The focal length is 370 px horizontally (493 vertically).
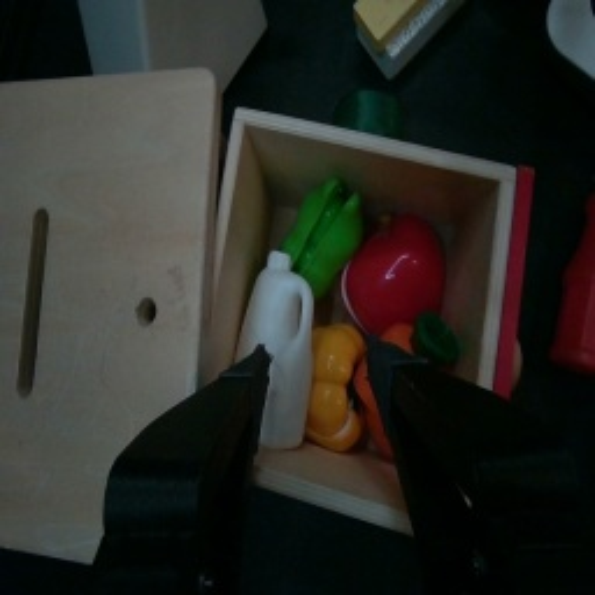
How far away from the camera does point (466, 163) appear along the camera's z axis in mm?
141
